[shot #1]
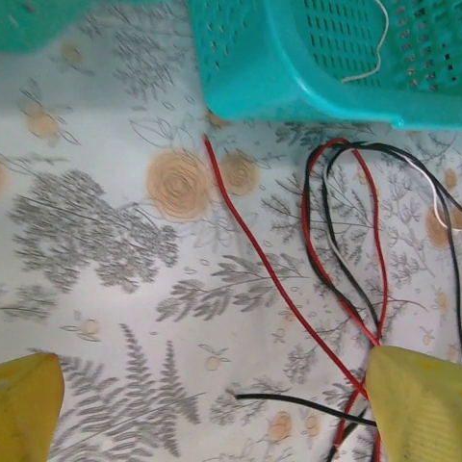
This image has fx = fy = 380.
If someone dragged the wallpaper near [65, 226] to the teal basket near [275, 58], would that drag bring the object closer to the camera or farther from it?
Closer
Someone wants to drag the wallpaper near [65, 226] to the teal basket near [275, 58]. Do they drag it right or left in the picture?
Right
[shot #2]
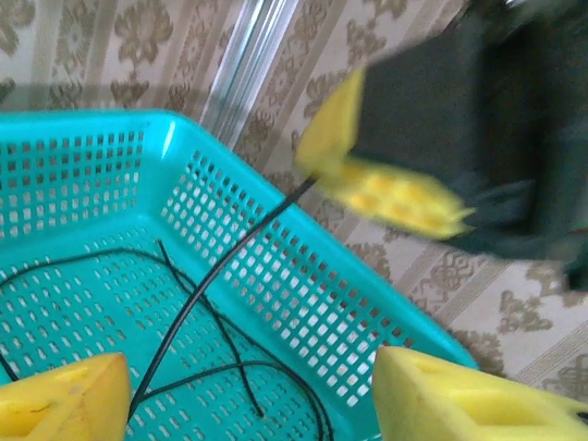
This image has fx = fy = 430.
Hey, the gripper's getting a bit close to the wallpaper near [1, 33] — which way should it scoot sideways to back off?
Right
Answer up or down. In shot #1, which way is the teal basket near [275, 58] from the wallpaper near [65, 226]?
Up
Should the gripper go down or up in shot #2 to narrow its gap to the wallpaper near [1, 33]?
Up
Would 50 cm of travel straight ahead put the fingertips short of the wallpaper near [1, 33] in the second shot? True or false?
False
